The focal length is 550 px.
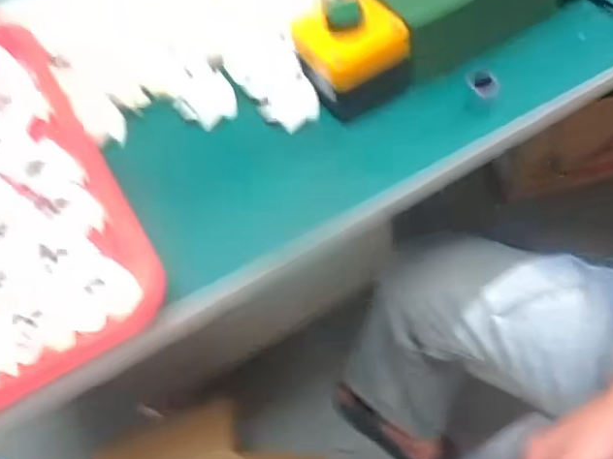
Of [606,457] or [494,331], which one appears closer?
[606,457]

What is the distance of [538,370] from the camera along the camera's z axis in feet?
1.725

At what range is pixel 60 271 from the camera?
0.392 m

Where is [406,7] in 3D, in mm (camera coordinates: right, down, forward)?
(79, -162, 424)

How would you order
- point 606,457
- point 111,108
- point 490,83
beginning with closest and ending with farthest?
1. point 606,457
2. point 490,83
3. point 111,108

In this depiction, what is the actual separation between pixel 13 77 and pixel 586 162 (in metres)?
1.120

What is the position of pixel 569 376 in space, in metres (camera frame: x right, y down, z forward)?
(0.272, 0.150, 0.510)

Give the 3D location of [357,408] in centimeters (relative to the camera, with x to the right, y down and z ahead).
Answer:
(9.8, 32.8, 96.1)

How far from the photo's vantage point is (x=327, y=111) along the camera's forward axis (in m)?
0.456

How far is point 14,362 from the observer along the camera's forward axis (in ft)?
1.190

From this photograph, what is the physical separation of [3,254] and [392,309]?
1.281 ft

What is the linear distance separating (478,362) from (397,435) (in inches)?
15.67

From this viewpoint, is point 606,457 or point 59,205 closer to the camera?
point 606,457

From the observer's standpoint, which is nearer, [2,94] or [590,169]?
[2,94]

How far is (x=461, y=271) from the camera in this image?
1.923 ft

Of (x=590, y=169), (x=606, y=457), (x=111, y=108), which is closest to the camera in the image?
(x=606, y=457)

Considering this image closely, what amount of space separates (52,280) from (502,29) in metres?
0.390

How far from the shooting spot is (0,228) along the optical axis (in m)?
0.417

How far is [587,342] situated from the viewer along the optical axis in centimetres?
50.4

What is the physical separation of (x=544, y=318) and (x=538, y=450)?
16.9 centimetres

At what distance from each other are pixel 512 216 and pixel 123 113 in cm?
99.5

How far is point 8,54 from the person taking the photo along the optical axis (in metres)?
0.507

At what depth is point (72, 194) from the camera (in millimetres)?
425
